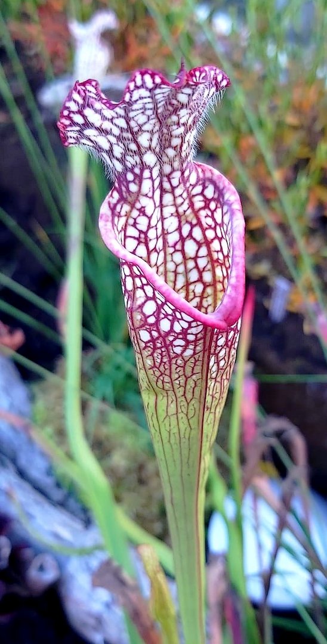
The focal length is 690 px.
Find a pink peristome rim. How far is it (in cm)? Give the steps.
Pixel: (168, 293)
Edges: (98, 220), (244, 289)
Size in pixels = sqrt((244 - 98)**2 + (289 - 220)**2) = 161 px
Real size ~ 4.9 cm
Distance = focal length * real size / size in pixels = 690 * 4.9 / 161 = 21.0 cm
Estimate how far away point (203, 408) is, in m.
0.23
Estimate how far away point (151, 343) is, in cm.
22.3
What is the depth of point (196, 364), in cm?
22.5
